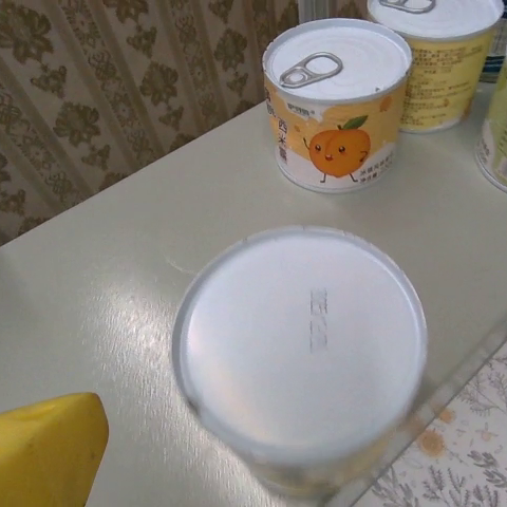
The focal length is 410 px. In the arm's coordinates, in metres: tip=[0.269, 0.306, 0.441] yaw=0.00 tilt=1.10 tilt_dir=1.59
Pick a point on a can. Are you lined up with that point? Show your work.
Can: at (335, 73)
Spot straight below the gripper: (314, 429)
Offset right in the picture ≈ 0.015 m
Offset up in the picture ≈ 0.163 m
Picture right, in the arm's axes = (cos(yaw), sin(yaw)) = (cos(0.00), sin(0.00)) = (1.000, 0.000)
Picture up, in the arm's axes = (-sin(yaw), cos(yaw)) = (0.000, 1.000)
Move = offset right × picture right + offset up × picture up = 0.015 × (1.000, 0.000) + 0.163 × (0.000, 1.000) = (0.015, 0.163) m
Goal = tip + move = (0.269, 0.306) + (0.015, 0.163) = (0.284, 0.469) m
Length of the move = √(0.015² + 0.163²) = 0.164 m
Lined up (within 0.02 m)? 0.164 ≥ 0.02, so no
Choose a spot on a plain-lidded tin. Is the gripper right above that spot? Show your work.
Plain-lidded tin: at (299, 340)
Spot straight below the gripper: (314, 429)
Offset right in the picture ≈ -0.004 m
Offset up in the picture ≈ 0.025 m
Picture right, in the arm's axes = (cos(yaw), sin(yaw)) = (cos(0.00), sin(0.00)) = (1.000, 0.000)
Picture up, in the arm's axes = (-sin(yaw), cos(yaw)) = (0.000, 1.000)
Move = offset right × picture right + offset up × picture up = -0.004 × (1.000, 0.000) + 0.025 × (0.000, 1.000) = (-0.004, 0.025) m
Goal = tip + move = (0.269, 0.306) + (-0.004, 0.025) = (0.265, 0.331) m
Length of the move = √((-0.004)² + 0.025²) = 0.025 m
Lined up (within 0.02 m)? 0.025 ≥ 0.02, so no
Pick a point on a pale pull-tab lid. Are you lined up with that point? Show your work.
Pale pull-tab lid: at (299, 76)
Spot straight below the gripper: (314, 429)
Offset right in the picture ≈ -0.002 m
Offset up in the picture ≈ 0.164 m
Picture right, in the arm's axes = (cos(yaw), sin(yaw)) = (cos(0.00), sin(0.00)) = (1.000, 0.000)
Picture up, in the arm's axes = (-sin(yaw), cos(yaw)) = (0.000, 1.000)
Move = offset right × picture right + offset up × picture up = -0.002 × (1.000, 0.000) + 0.164 × (0.000, 1.000) = (-0.002, 0.164) m
Goal = tip + move = (0.269, 0.306) + (-0.002, 0.164) = (0.267, 0.470) m
Length of the move = √((-0.002)² + 0.164²) = 0.164 m
Lined up (within 0.02 m)? 0.164 ≥ 0.02, so no
